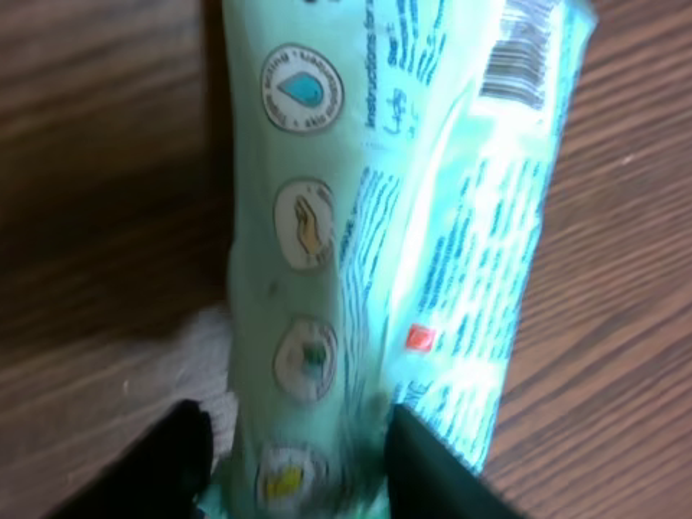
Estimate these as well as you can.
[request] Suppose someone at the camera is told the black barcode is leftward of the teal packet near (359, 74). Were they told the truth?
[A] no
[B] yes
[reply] A
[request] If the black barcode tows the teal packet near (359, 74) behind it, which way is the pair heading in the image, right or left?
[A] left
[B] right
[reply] B
